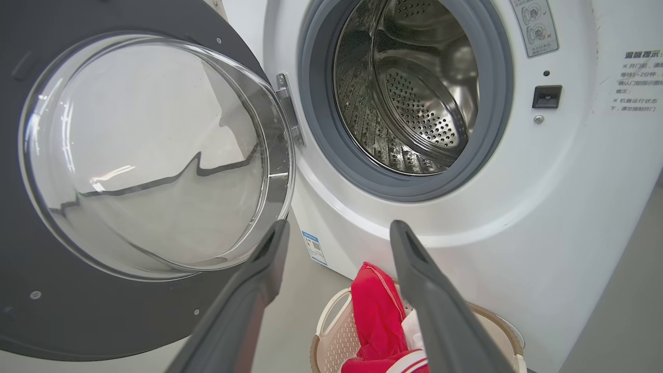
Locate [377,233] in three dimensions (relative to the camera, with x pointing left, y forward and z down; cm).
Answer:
(-10.0, 52.1, 5.4)

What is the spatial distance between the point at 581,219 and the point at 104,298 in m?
0.515

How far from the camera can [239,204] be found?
1.376ft

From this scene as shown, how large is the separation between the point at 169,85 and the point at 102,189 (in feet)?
0.488

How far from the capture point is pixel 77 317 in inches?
9.46

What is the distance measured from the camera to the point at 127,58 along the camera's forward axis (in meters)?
0.272

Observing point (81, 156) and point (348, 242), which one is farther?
point (348, 242)

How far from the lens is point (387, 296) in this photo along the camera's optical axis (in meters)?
0.511

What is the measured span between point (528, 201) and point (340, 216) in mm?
353

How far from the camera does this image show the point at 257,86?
1.370 ft

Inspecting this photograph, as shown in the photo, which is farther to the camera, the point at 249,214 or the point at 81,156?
the point at 249,214

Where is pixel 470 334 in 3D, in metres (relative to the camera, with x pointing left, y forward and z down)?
(-0.035, 0.061, 0.031)

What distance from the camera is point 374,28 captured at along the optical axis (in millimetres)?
674

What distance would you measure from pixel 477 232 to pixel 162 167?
1.432ft

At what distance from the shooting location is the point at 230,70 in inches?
14.97

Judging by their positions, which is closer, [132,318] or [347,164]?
[132,318]

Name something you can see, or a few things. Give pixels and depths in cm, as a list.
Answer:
- red cloth (377, 316): 50.5 cm
- basket (326, 332): 47.2 cm

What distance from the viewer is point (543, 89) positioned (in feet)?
0.801
